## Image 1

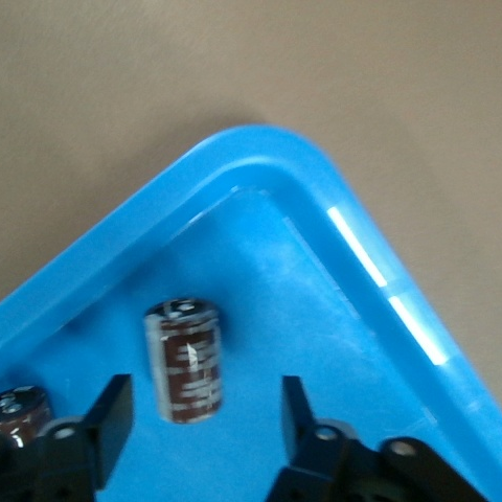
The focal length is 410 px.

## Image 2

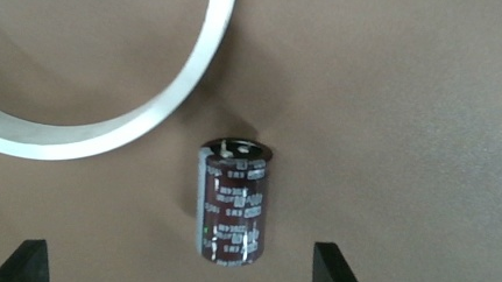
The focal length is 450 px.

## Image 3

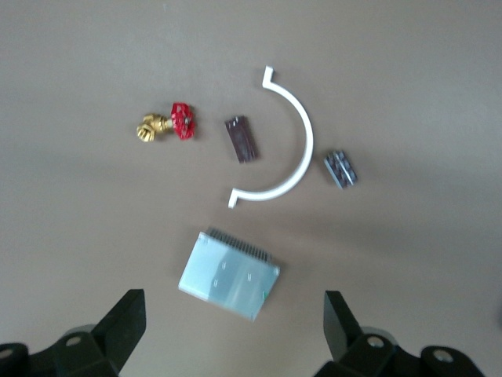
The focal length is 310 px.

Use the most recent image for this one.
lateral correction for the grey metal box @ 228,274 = 2.8 centimetres to the left.
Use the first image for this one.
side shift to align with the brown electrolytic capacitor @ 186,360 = 0.9 centimetres to the left.
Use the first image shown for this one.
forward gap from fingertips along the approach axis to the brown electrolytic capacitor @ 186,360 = 0.8 centimetres.
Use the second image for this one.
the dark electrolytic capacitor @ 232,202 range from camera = 18.0 centimetres.
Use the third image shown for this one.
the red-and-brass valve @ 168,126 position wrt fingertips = 10.7 centimetres to the left / 13.0 centimetres up / 26.5 centimetres forward.
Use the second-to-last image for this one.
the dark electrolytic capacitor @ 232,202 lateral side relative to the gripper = Right.
